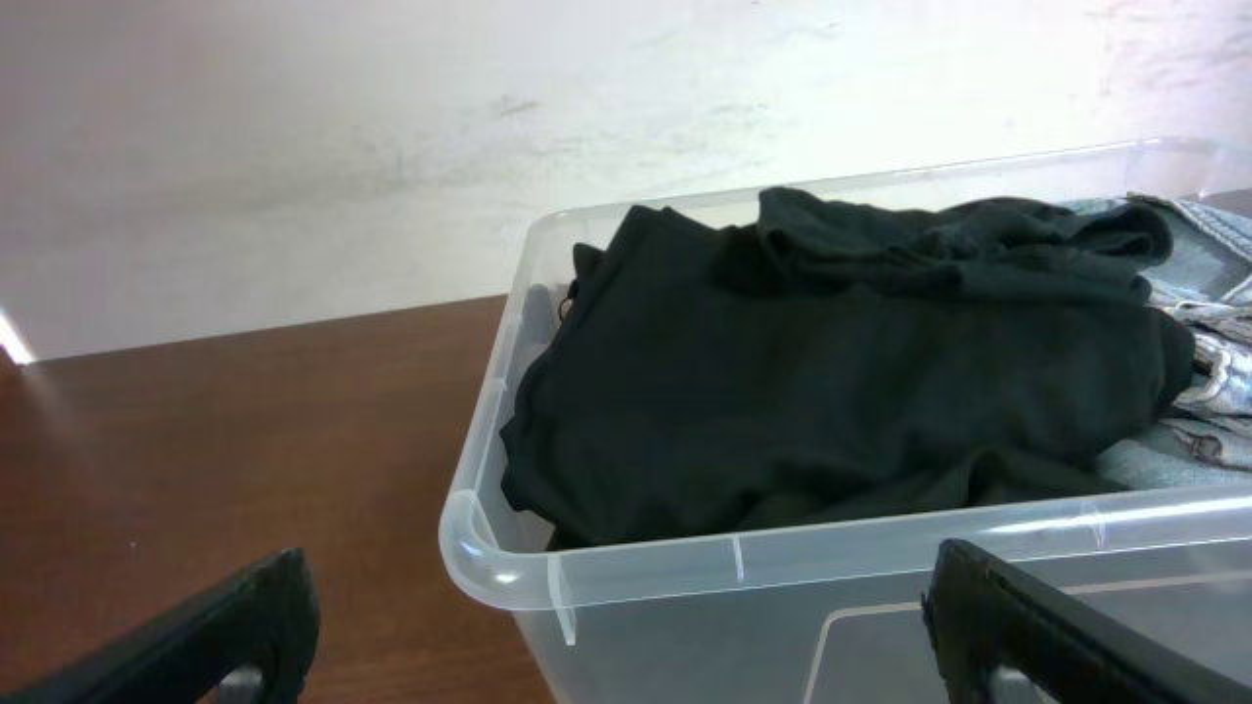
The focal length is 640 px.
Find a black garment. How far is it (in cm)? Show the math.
Location: (842, 372)
Opposite edges: (519, 385), (1169, 316)
Size in pixels = √((1169 − 519)² + (385 − 316)²) = 654 px
True size ≈ 22.2 cm
Distance from the camera = focal length × true size / size in pixels = 640 × 22.2 / 654 = 21.7 cm
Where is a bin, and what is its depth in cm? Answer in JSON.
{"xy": [587, 568], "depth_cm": 14.6}
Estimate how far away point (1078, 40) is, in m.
0.56
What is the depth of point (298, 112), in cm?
53.1
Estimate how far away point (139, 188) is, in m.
0.55
